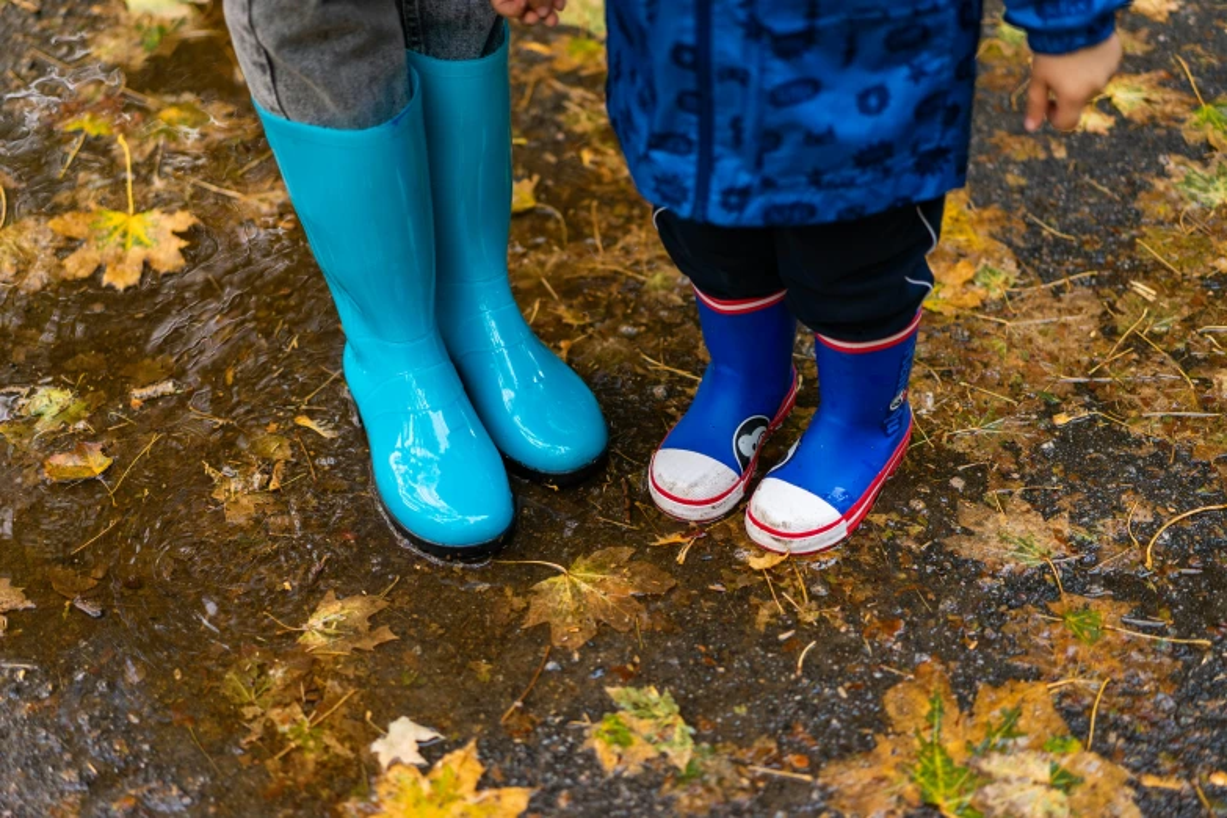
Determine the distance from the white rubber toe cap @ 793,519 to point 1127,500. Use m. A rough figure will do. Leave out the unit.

0.3

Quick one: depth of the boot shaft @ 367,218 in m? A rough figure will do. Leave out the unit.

1.2

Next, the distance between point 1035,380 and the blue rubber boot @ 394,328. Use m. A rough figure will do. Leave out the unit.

0.6

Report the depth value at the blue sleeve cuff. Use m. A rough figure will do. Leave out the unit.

1.1

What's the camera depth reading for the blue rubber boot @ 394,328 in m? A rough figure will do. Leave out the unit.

1.3

